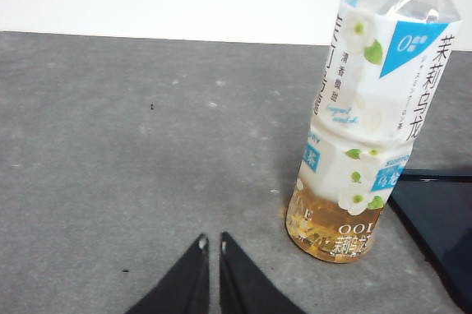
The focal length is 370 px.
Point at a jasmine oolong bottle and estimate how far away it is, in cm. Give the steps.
Position in the image: (367, 114)
Endpoints: (318, 91), (424, 120)
Span in pixels = √((424 - 318)² + (120 - 91)²) = 110 px
Real span ≈ 5.9 cm
Distance = focal length · real span / span in pixels = 370 · 5.9 / 110 = 19.8 cm
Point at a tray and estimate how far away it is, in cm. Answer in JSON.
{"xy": [439, 229], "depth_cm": 30.5}
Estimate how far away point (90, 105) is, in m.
0.449
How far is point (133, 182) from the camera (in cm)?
33.3
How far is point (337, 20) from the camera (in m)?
0.201
